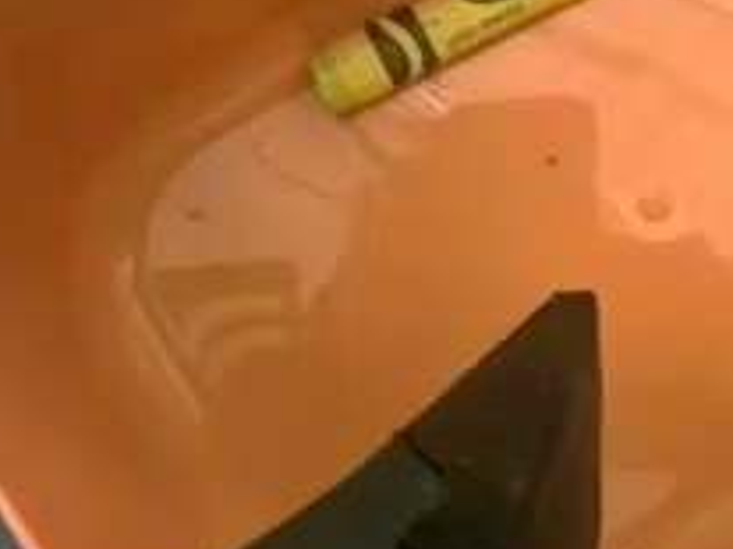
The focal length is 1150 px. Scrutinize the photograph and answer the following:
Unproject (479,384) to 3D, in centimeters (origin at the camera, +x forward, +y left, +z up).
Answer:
(8.4, -0.8, -0.8)

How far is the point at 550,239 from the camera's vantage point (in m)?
0.150

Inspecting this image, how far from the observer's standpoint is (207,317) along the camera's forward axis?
155mm

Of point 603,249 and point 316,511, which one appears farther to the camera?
point 603,249

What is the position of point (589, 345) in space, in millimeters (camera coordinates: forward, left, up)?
(90, -18, -6)

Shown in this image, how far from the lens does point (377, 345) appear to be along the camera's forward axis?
6.05 inches

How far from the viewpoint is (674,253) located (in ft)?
0.490

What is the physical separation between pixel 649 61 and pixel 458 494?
0.093 metres

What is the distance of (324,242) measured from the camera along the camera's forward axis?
15.3 centimetres

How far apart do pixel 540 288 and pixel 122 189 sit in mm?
54

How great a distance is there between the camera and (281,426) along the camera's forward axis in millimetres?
156

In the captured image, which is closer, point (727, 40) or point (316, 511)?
point (316, 511)

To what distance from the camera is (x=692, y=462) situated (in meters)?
0.152

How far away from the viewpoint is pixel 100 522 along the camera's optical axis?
139mm

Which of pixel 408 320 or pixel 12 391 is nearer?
pixel 12 391

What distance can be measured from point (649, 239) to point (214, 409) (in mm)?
60

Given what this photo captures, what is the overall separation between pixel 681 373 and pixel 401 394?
0.037 m

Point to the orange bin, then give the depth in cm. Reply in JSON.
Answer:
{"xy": [19, 83], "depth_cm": 11.6}
